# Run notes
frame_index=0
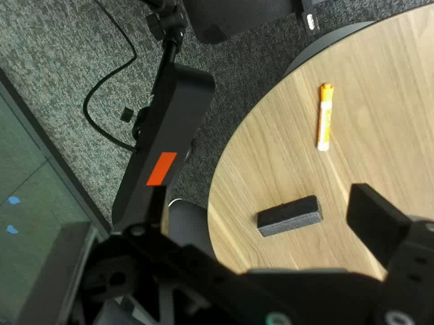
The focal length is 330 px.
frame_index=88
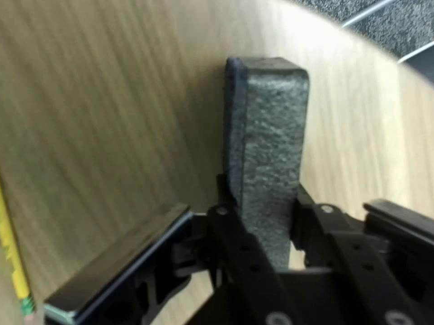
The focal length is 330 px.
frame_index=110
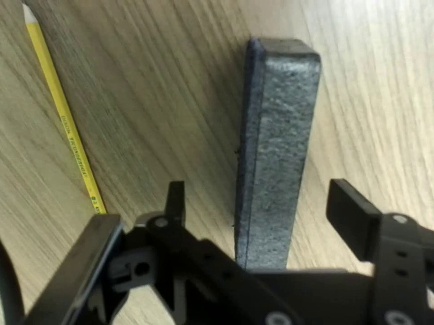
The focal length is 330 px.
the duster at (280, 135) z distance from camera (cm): 16
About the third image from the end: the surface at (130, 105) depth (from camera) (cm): 147
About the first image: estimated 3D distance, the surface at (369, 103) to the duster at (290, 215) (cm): 26
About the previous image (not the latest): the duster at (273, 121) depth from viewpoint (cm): 14
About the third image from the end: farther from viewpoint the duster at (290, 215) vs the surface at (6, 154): surface at (6, 154)
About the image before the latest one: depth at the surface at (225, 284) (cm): 9
